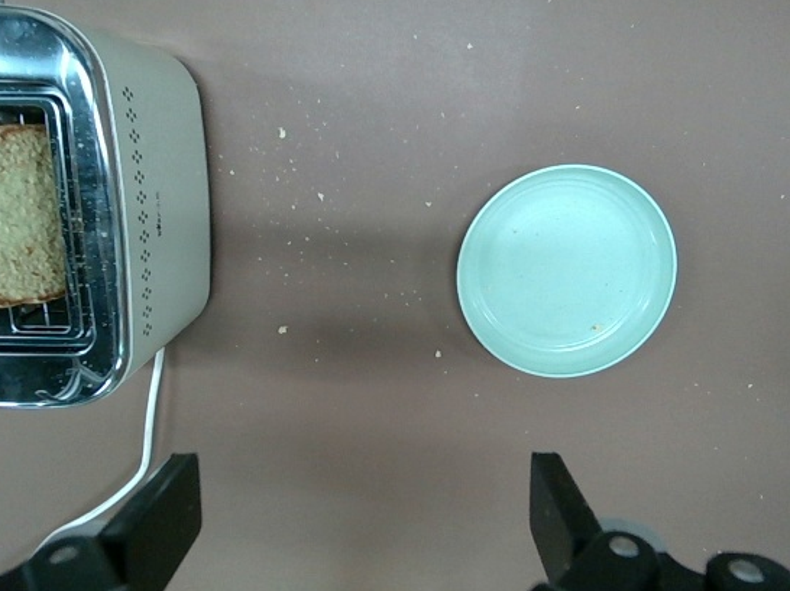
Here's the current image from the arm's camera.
How far is it from the fingertips to the pale mint-green round plate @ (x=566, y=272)? Use a full sentence.
From the fingertips, the distance to the pale mint-green round plate comes to 398 millimeters.
How far is it from the fingertips to the slice @ (x=0, y=257)? Use a full sentence.
From the fingertips, the distance to the slice @ (x=0, y=257) comes to 273 millimeters.
How far is it from the fingertips to the toaster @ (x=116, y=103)? Use a full sentence.
From the fingertips, the distance to the toaster comes to 283 millimeters.
